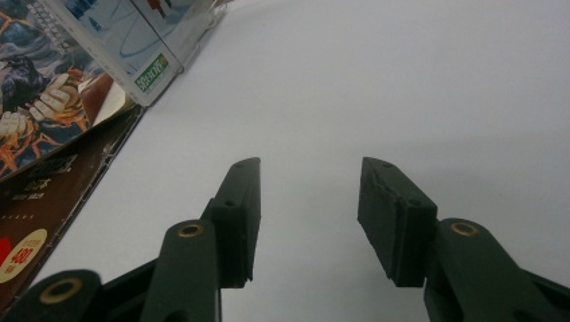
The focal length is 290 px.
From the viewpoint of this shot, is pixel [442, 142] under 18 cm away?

Yep.

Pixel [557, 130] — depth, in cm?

12.3 cm.

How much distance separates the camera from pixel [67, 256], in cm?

21.1 cm.

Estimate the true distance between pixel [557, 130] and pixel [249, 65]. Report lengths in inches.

8.9 in.

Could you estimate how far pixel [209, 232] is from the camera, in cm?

6.8 cm.

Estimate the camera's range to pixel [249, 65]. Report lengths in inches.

10.8 in.

